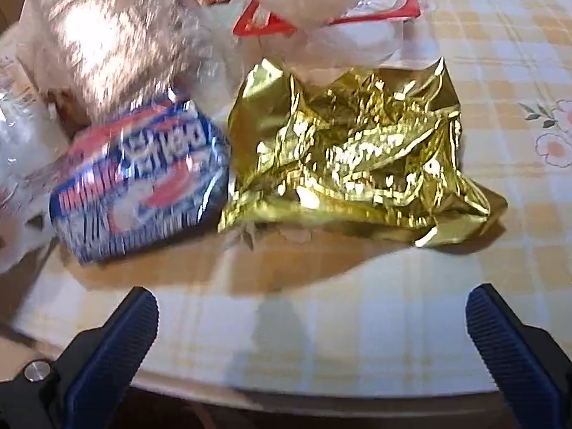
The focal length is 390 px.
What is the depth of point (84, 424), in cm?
6.1
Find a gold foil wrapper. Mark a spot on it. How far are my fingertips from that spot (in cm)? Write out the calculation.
Where the fingertips would meet: pixel (317, 289), depth ≈ 12.9 cm
Gold foil wrapper: pixel (359, 153), depth ≈ 20.0 cm
Forward = object depth - fingertip depth = 20.0 - 12.9 = 7.1 cm
Right of the fingertips ≈ 2.3 cm
Down from the fingertips ≈ -5.2 cm
Distance = √(forward² + right² + down²) = √(7.1² + 2.3² + (-5.2)²) = 9.1 cm
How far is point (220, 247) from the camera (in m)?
0.19
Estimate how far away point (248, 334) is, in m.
0.16
